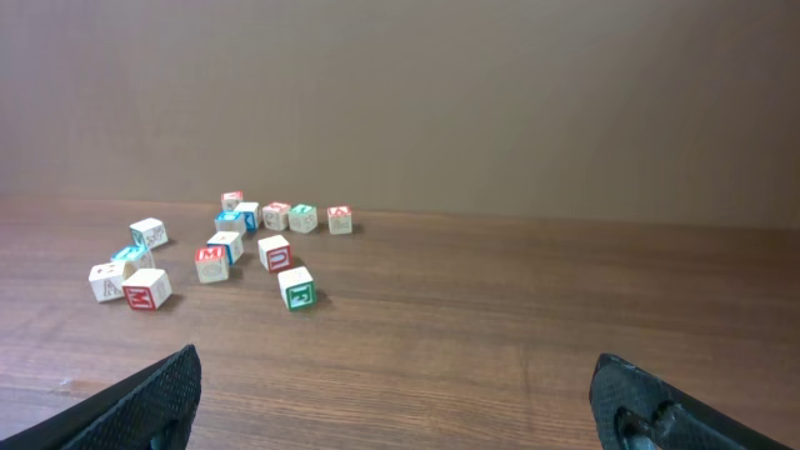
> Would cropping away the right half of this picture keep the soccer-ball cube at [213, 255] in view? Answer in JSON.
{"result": "yes"}
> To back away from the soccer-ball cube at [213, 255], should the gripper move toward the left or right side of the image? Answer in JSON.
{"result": "right"}
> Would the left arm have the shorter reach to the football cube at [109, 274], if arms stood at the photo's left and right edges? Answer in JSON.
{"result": "yes"}
